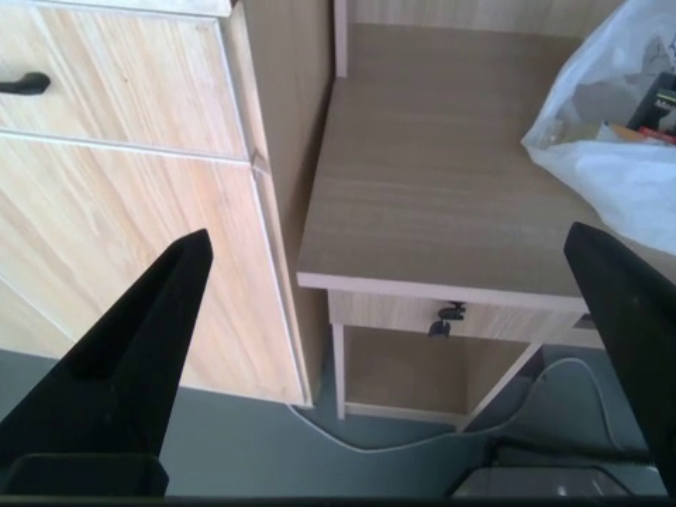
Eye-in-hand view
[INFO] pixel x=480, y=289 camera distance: 46 centimeters
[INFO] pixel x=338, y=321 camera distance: 59 centimeters
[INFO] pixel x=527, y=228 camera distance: 50 centimeters
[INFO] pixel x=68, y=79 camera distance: 36 centimeters
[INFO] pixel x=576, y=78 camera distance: 54 centimeters
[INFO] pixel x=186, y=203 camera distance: 47 centimeters
